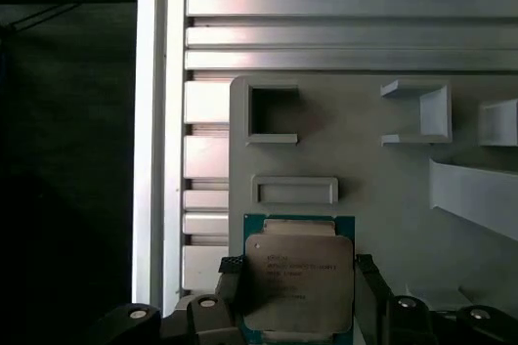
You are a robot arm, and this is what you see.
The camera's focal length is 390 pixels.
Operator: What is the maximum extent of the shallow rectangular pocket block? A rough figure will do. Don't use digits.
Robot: Six centimetres.
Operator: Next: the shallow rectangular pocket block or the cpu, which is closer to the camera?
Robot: The cpu.
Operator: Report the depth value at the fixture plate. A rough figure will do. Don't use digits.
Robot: Twenty-seven centimetres.
